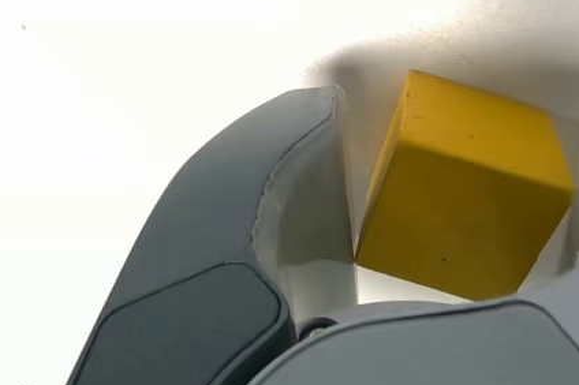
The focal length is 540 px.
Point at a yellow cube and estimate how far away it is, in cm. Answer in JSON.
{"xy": [470, 183], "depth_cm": 11.3}
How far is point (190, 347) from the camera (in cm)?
6.6
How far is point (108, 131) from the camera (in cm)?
17.6
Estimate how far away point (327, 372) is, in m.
0.06
